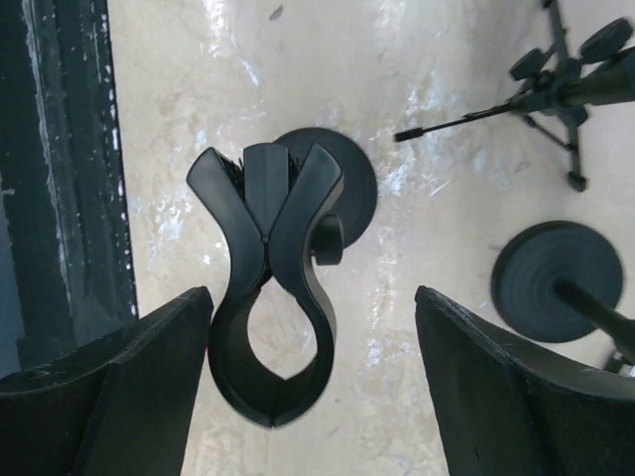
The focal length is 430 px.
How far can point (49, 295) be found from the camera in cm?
40.6

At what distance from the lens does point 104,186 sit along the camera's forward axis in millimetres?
385

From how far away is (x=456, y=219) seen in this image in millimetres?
375

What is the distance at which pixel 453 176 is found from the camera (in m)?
0.367

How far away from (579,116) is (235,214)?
230mm

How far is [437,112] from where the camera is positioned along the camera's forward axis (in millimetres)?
357

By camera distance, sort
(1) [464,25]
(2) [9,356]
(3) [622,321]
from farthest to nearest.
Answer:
(2) [9,356] > (1) [464,25] > (3) [622,321]

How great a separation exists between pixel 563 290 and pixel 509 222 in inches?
2.76

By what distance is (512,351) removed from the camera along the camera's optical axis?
0.287 ft

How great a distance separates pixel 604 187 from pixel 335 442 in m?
0.343

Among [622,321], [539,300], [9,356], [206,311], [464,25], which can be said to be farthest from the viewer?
[9,356]

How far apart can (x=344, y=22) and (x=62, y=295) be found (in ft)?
1.162

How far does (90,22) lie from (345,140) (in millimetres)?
233

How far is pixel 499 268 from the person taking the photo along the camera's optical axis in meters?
0.375

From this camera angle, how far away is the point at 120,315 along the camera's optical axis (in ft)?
1.348

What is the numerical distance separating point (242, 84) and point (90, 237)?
197 millimetres

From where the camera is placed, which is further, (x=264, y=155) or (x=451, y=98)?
(x=451, y=98)

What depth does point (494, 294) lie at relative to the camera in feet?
1.250

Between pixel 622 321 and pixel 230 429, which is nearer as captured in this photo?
pixel 622 321

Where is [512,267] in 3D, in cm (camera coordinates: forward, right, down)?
(36.8, 16.7, 2.5)

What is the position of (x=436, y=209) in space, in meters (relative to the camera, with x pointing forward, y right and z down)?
(0.374, 0.103, -0.024)

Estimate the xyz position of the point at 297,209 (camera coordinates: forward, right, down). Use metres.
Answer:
(0.144, -0.007, -0.009)

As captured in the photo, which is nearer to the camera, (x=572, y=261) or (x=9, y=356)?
(x=572, y=261)
